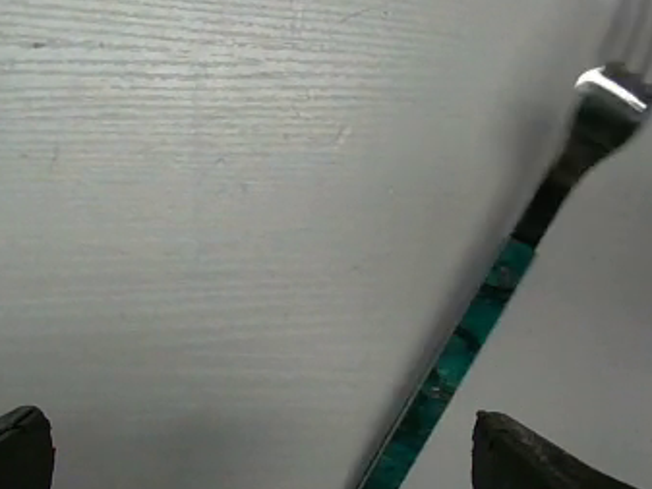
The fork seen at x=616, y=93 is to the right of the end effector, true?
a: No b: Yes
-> b: Yes
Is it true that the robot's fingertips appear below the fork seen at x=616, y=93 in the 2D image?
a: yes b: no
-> a: yes
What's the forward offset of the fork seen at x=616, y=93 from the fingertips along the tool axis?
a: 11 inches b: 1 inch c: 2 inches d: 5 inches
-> d: 5 inches
